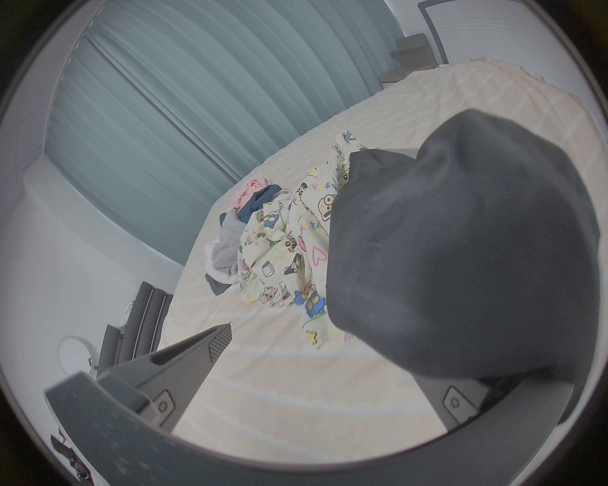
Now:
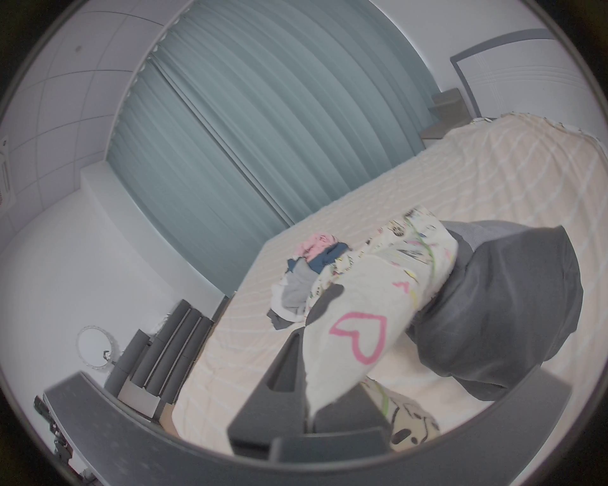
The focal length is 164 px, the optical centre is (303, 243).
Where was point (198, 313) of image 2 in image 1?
[161, 293]
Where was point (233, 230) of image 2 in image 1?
[179, 196]
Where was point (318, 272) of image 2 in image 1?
[246, 222]
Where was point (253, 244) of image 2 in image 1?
[203, 208]
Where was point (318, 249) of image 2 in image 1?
[248, 196]
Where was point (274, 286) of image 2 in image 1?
[207, 246]
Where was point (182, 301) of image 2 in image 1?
[143, 284]
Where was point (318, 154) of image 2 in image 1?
[263, 99]
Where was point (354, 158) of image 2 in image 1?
[303, 102]
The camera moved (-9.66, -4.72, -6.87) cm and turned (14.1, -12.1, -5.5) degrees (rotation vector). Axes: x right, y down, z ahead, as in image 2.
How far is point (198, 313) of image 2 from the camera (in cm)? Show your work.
Match in image 1: (161, 293)
Lens distortion: too large to triangulate
Depth by eye: about 184.1 cm
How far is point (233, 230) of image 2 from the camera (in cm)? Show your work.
Match in image 1: (179, 196)
Lens distortion: too large to triangulate
Depth by eye: about 168.3 cm
